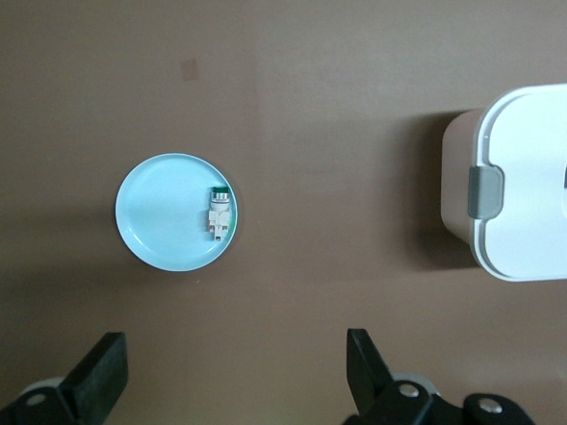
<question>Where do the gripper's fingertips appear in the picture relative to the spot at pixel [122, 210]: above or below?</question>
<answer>below</answer>
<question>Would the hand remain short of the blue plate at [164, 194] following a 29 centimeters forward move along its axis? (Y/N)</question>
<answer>Y</answer>
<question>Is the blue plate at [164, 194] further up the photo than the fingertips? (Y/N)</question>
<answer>Y</answer>
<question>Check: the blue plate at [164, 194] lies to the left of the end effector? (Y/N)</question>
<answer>Y</answer>
